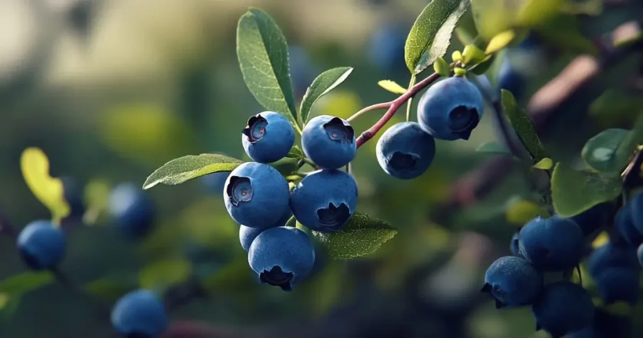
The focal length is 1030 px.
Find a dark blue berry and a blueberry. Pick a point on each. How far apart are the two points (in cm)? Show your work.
Dark blue berry: at (450, 109), depth ≈ 22.4 cm
Blueberry: at (324, 200), depth ≈ 21.5 cm
Offset in the image plane ≈ 3.3 cm
Depth offset = 22.4 - 21.5 = 0.9 cm
Distance = sqrt(offset in the image plane^2 + depth offset^2) = sqrt(3.3^2 + 0.9^2) = 3.4 cm
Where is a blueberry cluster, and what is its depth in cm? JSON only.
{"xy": [287, 201], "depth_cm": 22.0}
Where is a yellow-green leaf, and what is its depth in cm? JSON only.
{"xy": [190, 169], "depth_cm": 21.9}
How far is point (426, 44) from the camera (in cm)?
23.8
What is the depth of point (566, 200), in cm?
22.2
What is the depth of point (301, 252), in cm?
22.3
